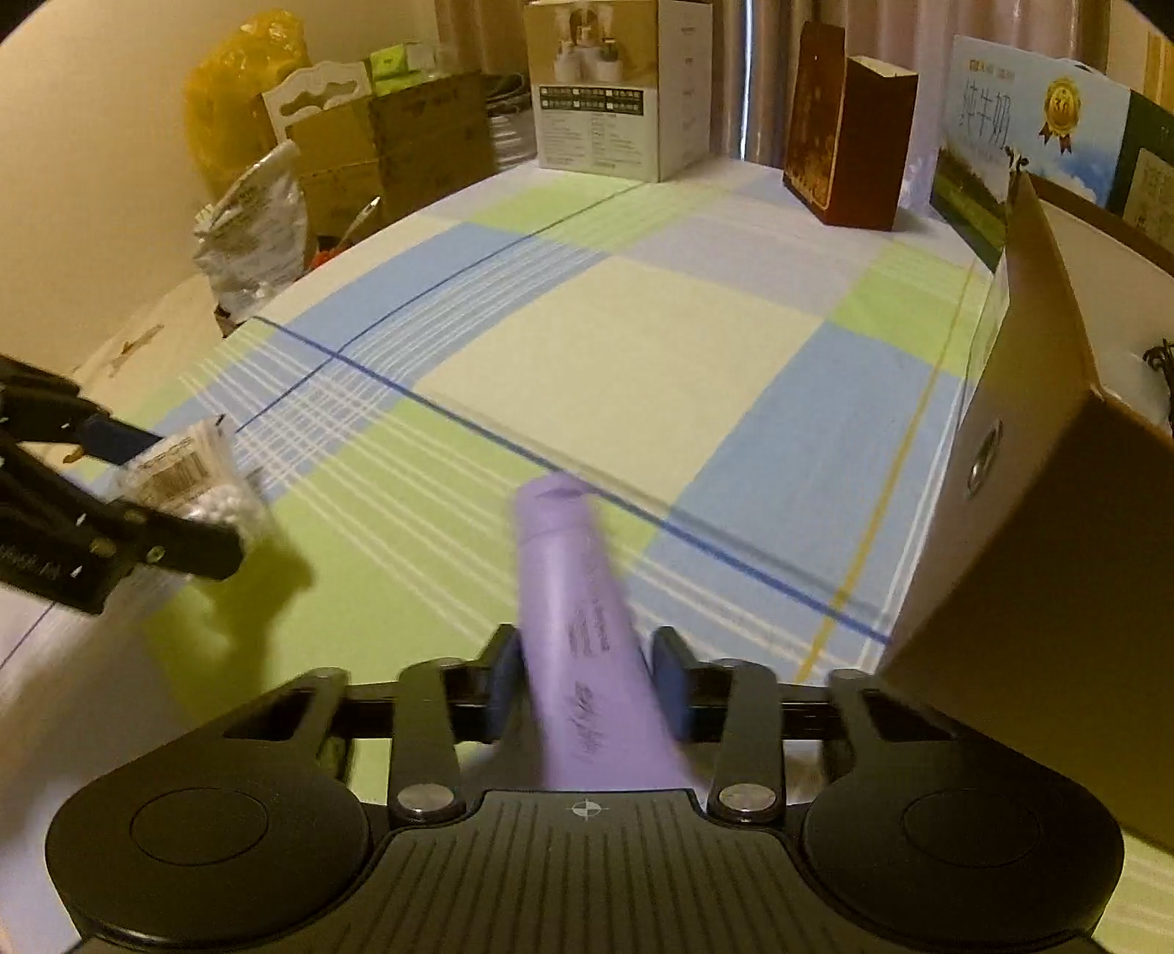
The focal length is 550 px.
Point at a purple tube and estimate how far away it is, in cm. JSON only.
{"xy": [601, 720], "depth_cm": 11.6}
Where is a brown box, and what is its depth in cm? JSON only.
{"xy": [853, 104], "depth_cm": 28.2}
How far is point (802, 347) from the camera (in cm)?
26.3
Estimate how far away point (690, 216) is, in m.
0.379
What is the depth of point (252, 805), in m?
0.048
